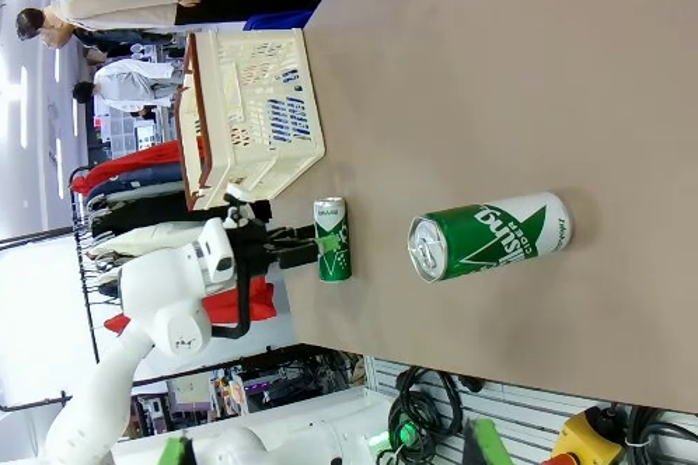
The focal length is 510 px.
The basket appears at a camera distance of 800 millimeters.
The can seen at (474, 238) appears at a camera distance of 352 millimeters.
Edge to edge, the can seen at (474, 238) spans 49 millimeters.
